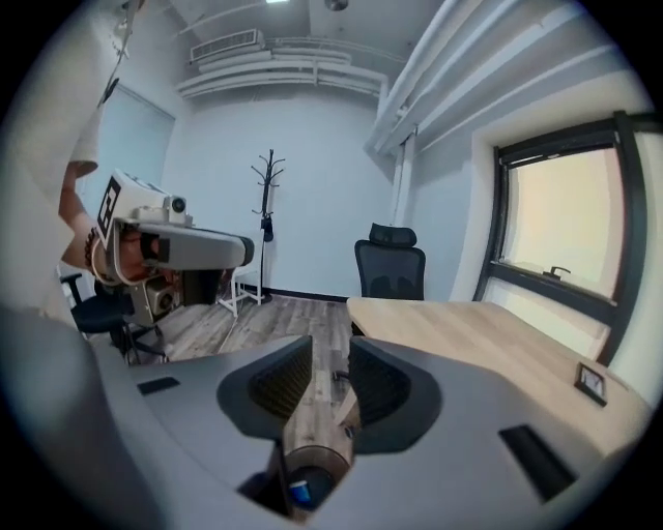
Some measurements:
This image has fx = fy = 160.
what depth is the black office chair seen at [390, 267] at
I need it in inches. About 38.5 inches from the camera.
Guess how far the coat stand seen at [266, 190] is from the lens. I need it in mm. 1560 millimetres, roughly.
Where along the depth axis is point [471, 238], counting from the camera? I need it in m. I'd estimate 0.799 metres.
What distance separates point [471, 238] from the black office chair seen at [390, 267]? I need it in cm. Around 58.0 centimetres, point to point.
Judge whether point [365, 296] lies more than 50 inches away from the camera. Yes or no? No
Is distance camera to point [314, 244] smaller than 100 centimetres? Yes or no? No
